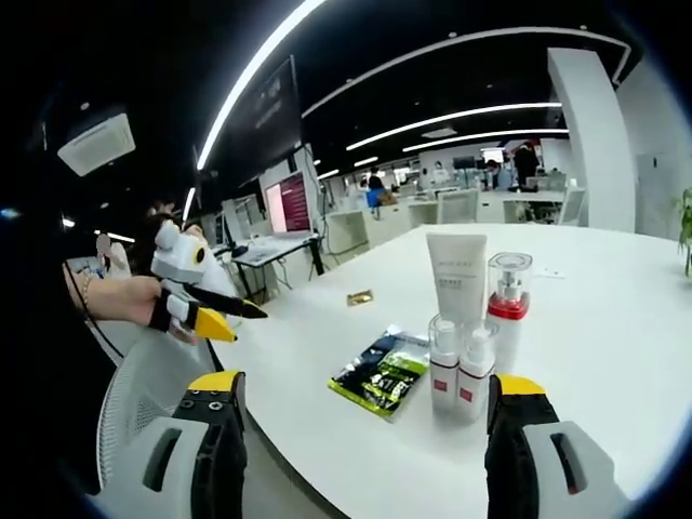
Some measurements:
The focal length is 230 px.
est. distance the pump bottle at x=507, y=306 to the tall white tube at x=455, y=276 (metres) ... 0.06
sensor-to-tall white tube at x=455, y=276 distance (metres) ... 0.20
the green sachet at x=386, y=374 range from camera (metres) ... 0.29
